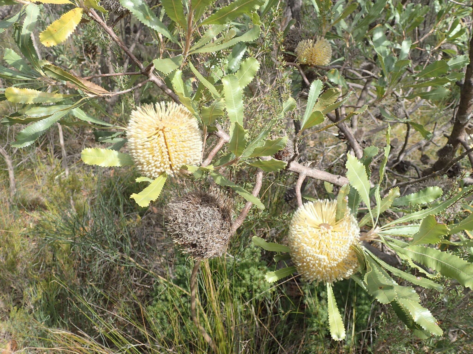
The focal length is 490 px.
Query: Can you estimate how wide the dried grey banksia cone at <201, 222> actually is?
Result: Roughly 8.7 centimeters.
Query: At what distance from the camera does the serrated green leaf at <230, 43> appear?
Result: Around 66.8 centimeters.
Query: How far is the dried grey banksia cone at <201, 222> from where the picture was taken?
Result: 65.4 centimeters, roughly.
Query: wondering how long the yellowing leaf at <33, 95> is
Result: 8.8 centimeters or so.
